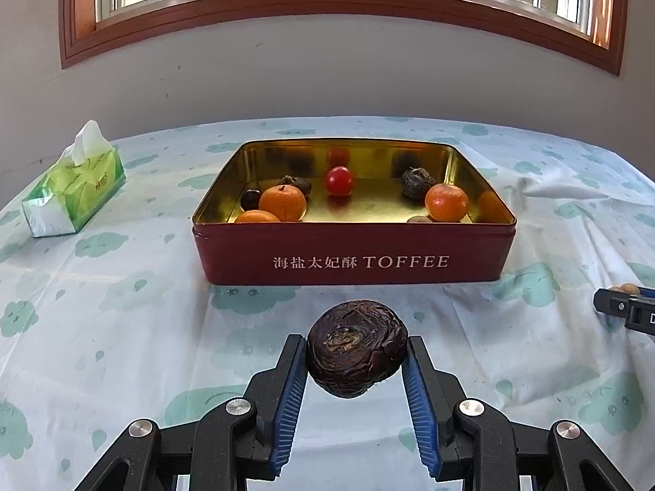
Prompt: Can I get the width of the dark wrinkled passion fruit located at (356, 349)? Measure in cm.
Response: I'd say 3.7 cm.

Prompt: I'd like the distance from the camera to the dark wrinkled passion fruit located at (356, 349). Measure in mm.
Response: About 107 mm.

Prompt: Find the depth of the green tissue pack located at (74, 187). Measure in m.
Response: That's 0.268 m.

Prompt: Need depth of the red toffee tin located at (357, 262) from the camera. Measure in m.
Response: Estimated at 0.224 m.

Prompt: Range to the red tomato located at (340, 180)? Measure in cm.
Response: Somewhere near 32.4 cm.

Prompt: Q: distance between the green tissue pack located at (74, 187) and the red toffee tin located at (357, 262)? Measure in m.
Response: Close to 0.331 m.

